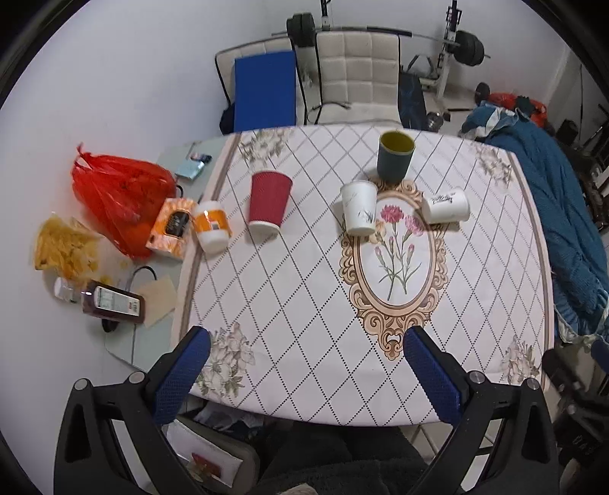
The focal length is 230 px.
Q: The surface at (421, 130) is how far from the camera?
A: 130.2 cm
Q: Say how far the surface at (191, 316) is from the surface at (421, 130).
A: 169.7 cm
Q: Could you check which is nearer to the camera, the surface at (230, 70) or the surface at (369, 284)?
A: the surface at (369, 284)
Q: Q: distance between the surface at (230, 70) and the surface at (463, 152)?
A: 115.0 cm
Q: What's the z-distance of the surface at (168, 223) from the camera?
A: 48.6 cm
